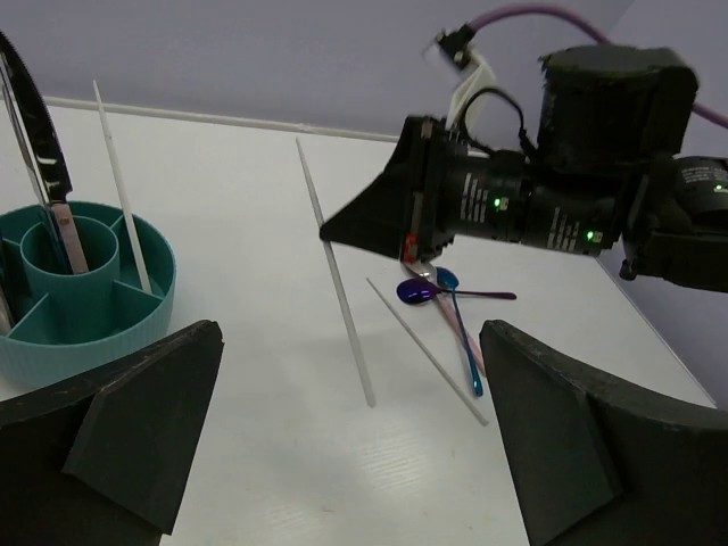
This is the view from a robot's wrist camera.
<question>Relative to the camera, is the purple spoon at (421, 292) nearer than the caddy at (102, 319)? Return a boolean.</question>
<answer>false</answer>
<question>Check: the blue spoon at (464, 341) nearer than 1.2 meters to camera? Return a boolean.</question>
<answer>true</answer>
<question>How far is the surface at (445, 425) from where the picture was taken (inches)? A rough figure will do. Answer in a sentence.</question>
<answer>In this image, the depth of the surface at (445, 425) is roughly 19 inches.</answer>
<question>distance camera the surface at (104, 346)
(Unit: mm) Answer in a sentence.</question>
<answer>The distance between the lens and the surface at (104, 346) is 323 millimeters.</answer>
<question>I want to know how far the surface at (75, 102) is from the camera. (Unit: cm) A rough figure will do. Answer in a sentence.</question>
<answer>In this image, the depth of the surface at (75, 102) is roughly 60 centimeters.</answer>
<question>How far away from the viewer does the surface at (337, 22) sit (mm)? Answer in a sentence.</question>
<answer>The surface at (337, 22) is at a depth of 674 millimeters.</answer>
